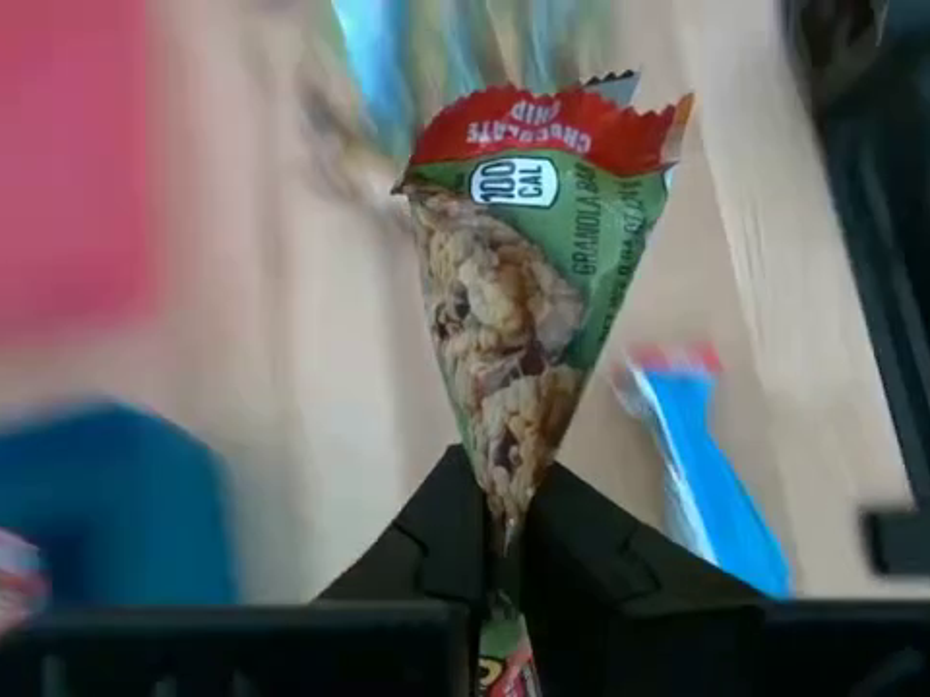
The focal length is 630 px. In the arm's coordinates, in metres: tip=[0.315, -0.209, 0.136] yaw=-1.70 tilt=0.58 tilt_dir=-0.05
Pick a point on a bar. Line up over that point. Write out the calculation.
Bar: at (526, 291)
Spot straight below the gripper: (487, 464)
Error right in the image ≈ 0.004 m
Error up in the image ≈ 0.020 m
Image right, in the arm's axes = (cos(yaw), sin(yaw)) = (cos(-1.70), sin(-1.70)) = (-0.129, -0.992)
Image up, in the arm's axes = (-sin(yaw), cos(yaw)) = (0.992, -0.129)
Move = error right × image right + error up × image up = 0.004 × (-0.129, -0.992) + 0.020 × (0.992, -0.129) = (0.019, -0.007) m
New position = tip + move = (0.315, -0.209) + (0.019, -0.007) = (0.334, -0.216) m
Distance to move = √(0.019² + (-0.007)²) = 0.02025 m
Lined up to begin with (within 0.02 m)? 0.02025 ≥ 0.02, so no
